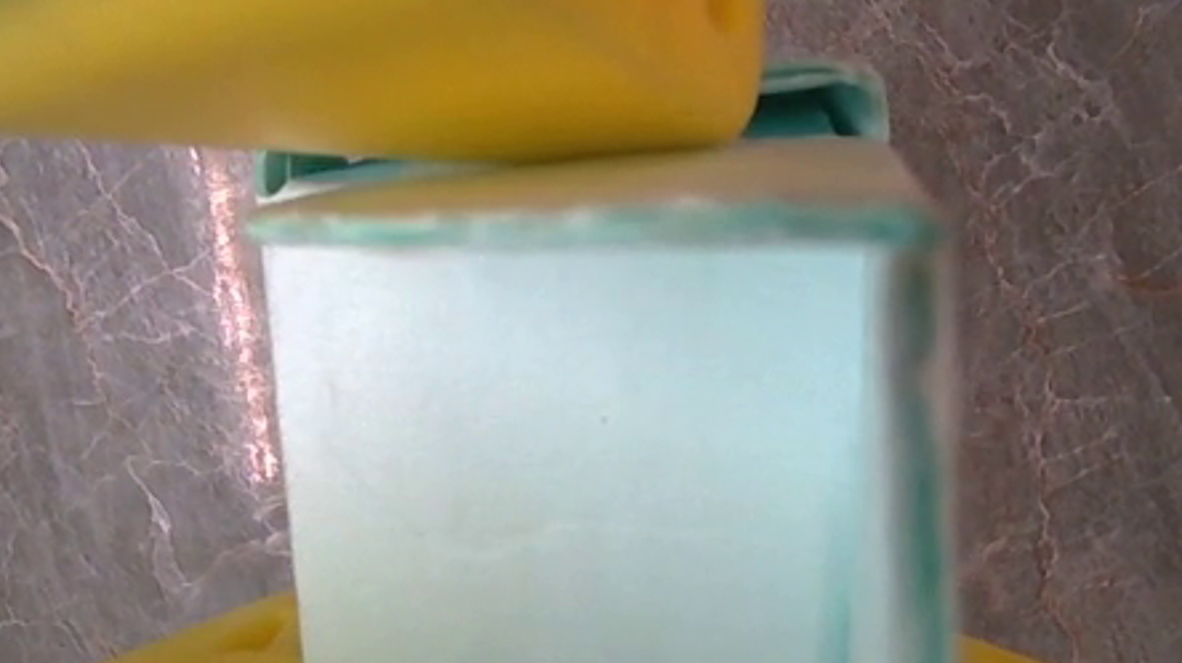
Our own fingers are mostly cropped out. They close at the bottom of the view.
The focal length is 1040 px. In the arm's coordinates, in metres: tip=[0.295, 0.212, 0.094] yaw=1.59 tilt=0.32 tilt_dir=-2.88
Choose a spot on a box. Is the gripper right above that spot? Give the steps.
Box: at (571, 427)
Spot straight below the gripper: (611, 649)
Offset right in the picture ≈ 0.000 m
Offset up in the picture ≈ 0.030 m
Picture right, in the arm's axes = (cos(yaw), sin(yaw)) = (cos(1.59), sin(1.59)) = (-0.019, 1.000)
Picture up, in the arm's axes = (-sin(yaw), cos(yaw)) = (-1.000, -0.019)
Move = offset right × picture right + offset up × picture up = 0.000 × (-0.019, 1.000) + 0.030 × (-1.000, -0.019) = (-0.030, -0.001) m
Target = tip + move = (0.295, 0.212) + (-0.030, -0.001) = (0.265, 0.211) m
Length of the move = √((-0.030)² + (-0.001)²) = 0.030 m
Lined up (within 0.02 m)? 0.030 ≥ 0.02, so no
